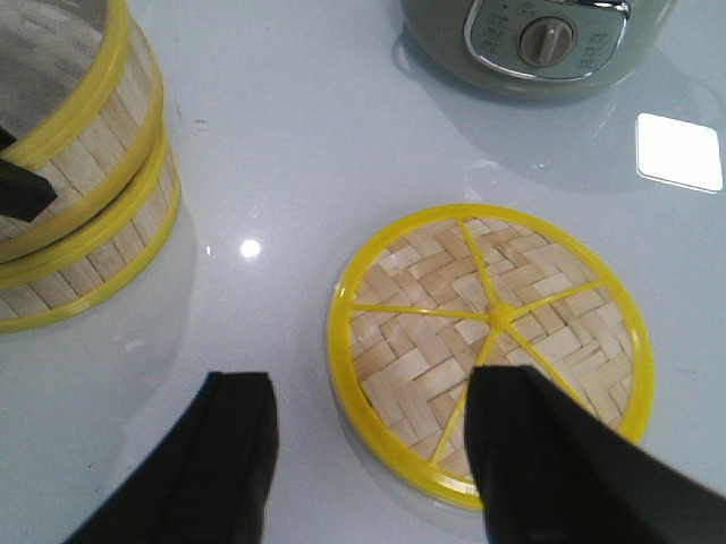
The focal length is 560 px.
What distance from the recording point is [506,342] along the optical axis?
0.36 m

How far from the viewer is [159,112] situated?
0.36 m

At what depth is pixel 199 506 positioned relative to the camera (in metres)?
0.07

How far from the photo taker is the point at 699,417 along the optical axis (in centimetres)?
38.6

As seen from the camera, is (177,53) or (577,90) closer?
(577,90)

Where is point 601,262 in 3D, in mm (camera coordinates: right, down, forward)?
(181, 3, 419)

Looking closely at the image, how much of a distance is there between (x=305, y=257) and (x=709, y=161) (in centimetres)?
38.0

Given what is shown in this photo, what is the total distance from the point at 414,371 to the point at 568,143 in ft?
0.93

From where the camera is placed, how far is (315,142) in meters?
0.48

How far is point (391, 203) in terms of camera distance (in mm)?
456

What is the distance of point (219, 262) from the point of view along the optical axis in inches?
16.23

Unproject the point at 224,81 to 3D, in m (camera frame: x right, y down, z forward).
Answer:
(-0.122, -0.161, 0.508)

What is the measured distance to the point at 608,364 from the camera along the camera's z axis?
37.0 cm

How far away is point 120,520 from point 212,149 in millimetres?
425

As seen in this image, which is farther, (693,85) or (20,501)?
(693,85)

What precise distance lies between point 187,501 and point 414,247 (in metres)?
0.34

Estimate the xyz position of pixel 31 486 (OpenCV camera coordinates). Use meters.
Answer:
(-0.190, 0.132, 0.326)

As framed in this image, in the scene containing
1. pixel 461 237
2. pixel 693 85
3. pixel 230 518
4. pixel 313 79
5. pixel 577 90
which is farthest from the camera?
pixel 693 85

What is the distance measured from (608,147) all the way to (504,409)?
0.47 metres

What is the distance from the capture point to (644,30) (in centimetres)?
45.6

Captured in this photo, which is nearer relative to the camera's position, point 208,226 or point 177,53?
point 208,226

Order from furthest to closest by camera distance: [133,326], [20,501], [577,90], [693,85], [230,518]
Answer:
1. [693,85]
2. [577,90]
3. [133,326]
4. [20,501]
5. [230,518]

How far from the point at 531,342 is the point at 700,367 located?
14.4 cm
